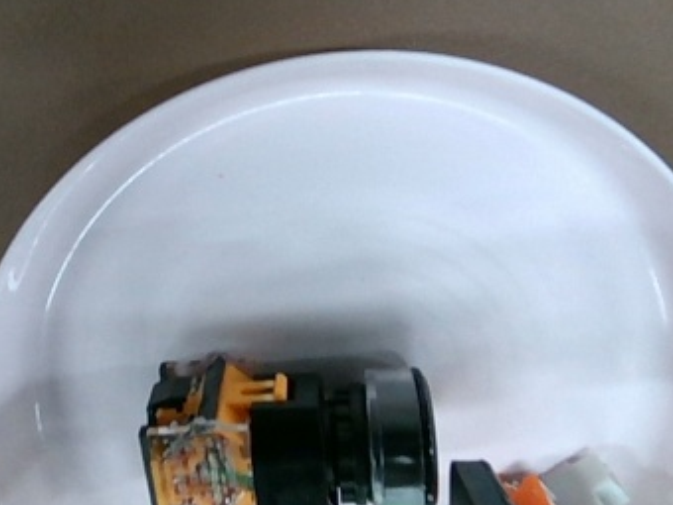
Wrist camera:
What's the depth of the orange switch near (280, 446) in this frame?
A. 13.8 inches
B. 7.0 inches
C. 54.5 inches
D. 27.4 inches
B
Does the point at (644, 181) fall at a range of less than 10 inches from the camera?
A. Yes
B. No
A
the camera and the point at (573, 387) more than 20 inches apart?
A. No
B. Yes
A
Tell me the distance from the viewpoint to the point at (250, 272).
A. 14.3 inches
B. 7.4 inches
B
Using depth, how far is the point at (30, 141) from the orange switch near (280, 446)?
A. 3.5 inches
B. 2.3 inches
A
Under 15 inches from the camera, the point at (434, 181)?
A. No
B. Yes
B
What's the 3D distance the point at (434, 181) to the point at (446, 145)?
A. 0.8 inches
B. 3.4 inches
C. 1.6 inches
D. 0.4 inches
D
